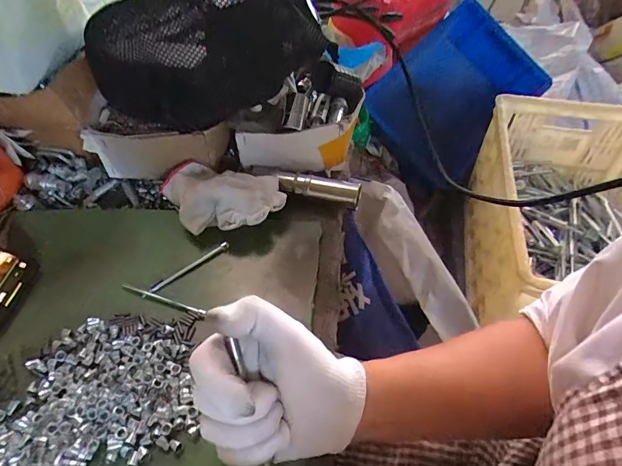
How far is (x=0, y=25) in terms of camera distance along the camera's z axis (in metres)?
0.348

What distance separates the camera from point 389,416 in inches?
10.52

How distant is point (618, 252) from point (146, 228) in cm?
39.2

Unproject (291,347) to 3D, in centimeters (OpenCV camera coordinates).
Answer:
(-1.2, 6.9, 23.6)

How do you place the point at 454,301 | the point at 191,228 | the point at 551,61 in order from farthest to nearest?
1. the point at 551,61
2. the point at 454,301
3. the point at 191,228

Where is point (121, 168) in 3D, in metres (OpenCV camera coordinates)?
(-0.211, -0.072, 0.432)

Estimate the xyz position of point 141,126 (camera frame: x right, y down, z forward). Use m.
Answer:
(-0.190, -0.119, 0.437)

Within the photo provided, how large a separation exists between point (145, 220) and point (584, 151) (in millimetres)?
873

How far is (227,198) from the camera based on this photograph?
375mm

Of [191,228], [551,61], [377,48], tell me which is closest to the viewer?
[191,228]

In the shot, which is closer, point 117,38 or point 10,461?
point 10,461

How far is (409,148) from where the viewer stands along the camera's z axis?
93.2cm

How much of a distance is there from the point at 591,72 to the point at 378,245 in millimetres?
876

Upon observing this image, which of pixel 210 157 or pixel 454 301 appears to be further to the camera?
pixel 454 301

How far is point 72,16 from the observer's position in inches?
15.87

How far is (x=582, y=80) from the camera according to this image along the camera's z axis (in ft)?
3.525

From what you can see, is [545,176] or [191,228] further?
[545,176]

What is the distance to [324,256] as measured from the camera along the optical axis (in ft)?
1.240

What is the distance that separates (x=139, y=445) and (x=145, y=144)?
28.5 centimetres

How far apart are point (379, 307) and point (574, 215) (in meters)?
0.498

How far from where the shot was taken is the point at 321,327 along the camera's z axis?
1.079ft

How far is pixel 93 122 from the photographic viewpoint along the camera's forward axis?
1.428 ft

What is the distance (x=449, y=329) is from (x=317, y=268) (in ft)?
1.068
